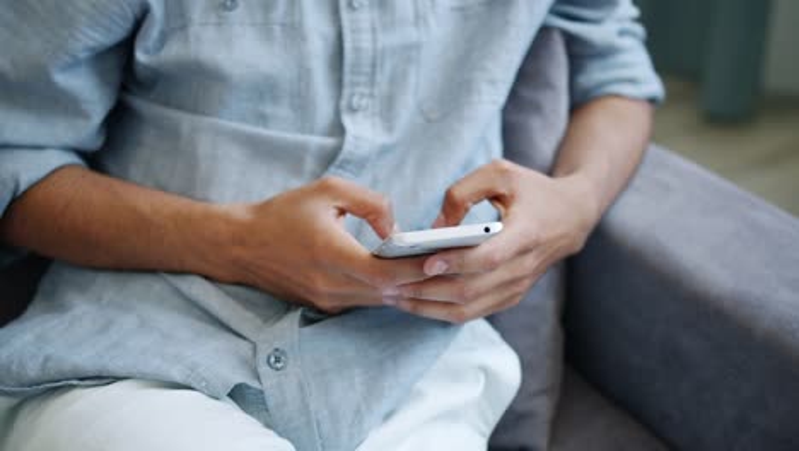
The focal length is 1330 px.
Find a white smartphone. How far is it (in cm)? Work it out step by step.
Position in the image: (436, 240)
Opposite edges: (373, 251), (501, 229)
Span in pixels = sqrt((501 - 373)^2 + (251 - 229)^2) = 130 px
Actual span: about 8.5 cm
Distance = focal length * actual span / span in pixels = 1330 * 8.5 / 130 = 87.0 cm
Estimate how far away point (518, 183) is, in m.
1.018
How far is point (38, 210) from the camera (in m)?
1.010
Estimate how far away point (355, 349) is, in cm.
99.5
